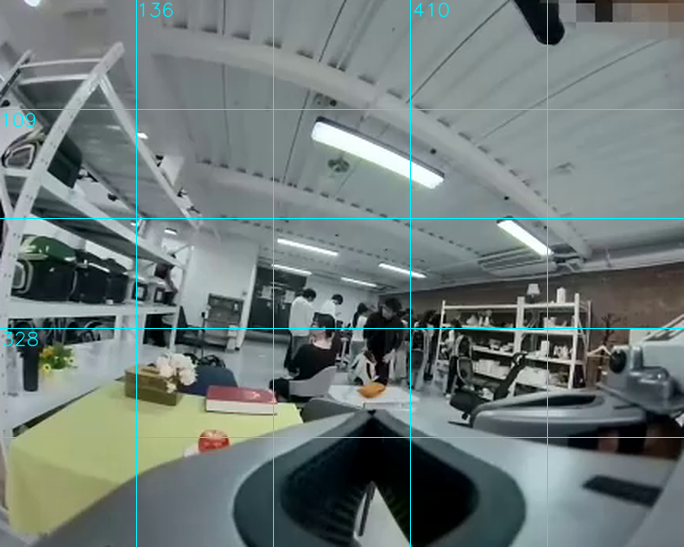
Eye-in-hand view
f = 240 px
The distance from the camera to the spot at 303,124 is 2.10 m.
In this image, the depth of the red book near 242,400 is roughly 0.81 m.
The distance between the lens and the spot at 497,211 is 2.75 m.
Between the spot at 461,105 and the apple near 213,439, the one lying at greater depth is the spot at 461,105.
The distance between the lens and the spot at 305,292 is 4.15 m.
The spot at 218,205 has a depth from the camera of 4.26 m.
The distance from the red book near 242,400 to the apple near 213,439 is 0.36 m.
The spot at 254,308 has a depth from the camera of 5.63 m.
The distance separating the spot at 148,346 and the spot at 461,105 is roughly 3.43 m.
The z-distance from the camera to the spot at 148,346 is 1.94 m.
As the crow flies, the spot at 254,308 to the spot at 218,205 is 2.54 m.
